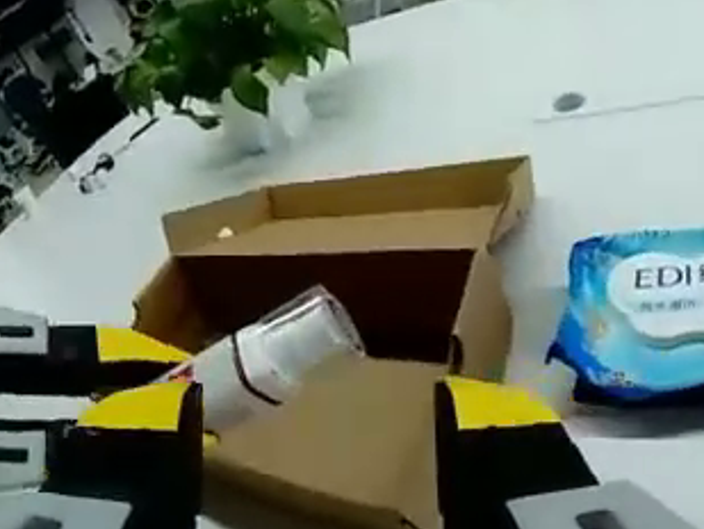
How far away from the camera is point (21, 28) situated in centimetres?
455.9

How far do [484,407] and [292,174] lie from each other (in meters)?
0.58

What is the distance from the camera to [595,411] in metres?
0.25

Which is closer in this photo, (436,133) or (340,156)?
(436,133)

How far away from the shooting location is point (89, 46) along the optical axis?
490.3 cm

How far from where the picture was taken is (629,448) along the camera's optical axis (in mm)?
224

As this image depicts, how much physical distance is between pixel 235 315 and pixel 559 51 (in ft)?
1.74

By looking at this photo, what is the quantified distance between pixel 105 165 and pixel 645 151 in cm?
124.2

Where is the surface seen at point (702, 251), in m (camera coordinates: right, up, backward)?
(0.215, -0.004, -0.239)

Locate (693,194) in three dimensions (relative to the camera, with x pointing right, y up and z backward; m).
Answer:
(0.274, 0.041, -0.311)

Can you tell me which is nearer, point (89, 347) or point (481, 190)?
point (89, 347)

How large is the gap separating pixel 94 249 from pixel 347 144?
510mm

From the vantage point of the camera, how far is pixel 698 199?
0.31 meters

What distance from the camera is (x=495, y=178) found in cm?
39.8

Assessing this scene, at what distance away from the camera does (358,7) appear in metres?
2.58

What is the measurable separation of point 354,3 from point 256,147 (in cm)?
228.7

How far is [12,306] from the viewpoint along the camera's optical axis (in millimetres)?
782

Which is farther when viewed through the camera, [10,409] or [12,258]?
[12,258]

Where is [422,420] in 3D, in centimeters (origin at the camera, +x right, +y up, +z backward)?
(3.3, -7.3, -21.4)

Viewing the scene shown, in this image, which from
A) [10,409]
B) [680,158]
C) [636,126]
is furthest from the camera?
[10,409]

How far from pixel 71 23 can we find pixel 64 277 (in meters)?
5.83

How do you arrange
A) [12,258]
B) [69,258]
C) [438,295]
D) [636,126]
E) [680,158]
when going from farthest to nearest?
[12,258] → [69,258] → [636,126] → [680,158] → [438,295]

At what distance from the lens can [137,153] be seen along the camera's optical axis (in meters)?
1.15
